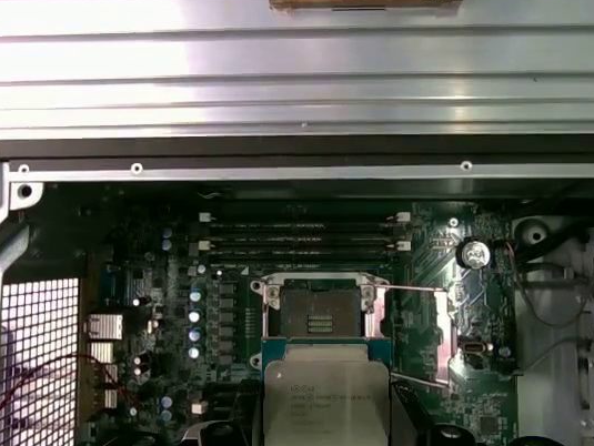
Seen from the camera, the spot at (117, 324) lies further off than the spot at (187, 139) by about 116 millimeters.
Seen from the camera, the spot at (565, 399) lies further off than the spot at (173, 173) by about 145 millimeters.
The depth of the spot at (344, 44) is 358 millimeters.
